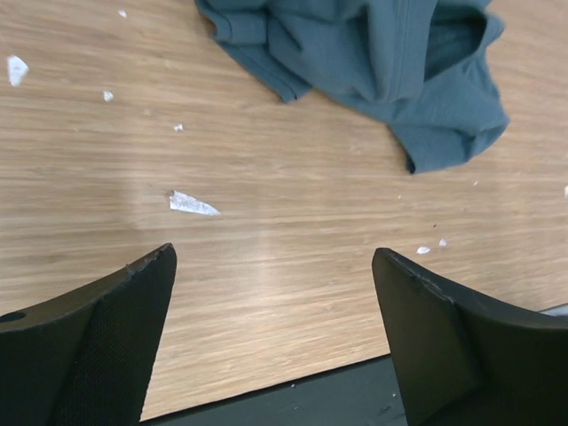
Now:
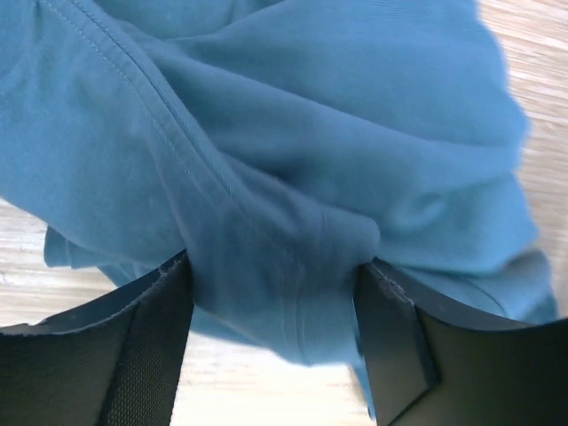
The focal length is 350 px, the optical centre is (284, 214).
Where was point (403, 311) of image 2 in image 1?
on the gripper
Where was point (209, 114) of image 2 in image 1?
out of view
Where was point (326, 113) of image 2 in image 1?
out of view
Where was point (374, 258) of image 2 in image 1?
on the gripper
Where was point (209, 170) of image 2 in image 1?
out of view
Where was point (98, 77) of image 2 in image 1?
out of view
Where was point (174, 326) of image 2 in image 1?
on the gripper
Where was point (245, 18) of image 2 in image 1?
out of view
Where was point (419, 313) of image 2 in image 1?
on the gripper
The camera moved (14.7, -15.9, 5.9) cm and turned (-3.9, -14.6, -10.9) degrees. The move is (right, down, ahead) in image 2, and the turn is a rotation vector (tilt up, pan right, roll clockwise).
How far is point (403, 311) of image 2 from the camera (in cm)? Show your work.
Match in image 1: it moves with the camera, so can't triangulate
Estimated depth ~ 8.6 cm
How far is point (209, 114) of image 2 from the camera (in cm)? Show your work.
Match in image 1: out of view, so can't triangulate
Estimated depth ~ 13.7 cm
